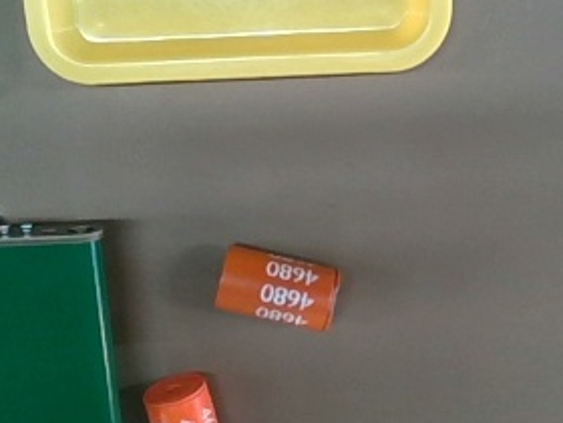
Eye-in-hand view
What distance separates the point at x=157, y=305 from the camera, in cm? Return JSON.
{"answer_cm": 56.6}
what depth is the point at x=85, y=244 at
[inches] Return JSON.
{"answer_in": 19.2}
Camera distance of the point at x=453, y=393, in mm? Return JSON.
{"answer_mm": 578}
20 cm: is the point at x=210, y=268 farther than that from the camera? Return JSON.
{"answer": true}
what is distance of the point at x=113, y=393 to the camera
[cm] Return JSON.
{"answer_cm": 51.8}
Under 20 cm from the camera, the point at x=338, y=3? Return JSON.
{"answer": false}
